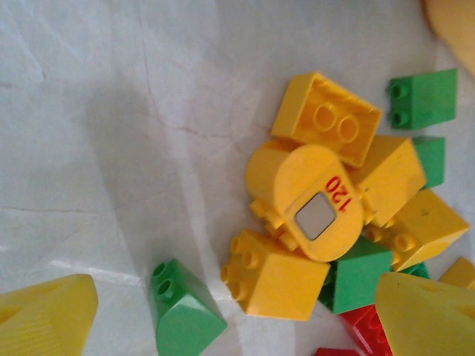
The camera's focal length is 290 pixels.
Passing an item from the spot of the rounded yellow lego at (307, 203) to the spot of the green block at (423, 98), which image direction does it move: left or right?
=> right
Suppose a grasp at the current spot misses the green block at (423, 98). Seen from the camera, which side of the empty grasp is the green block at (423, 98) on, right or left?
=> right
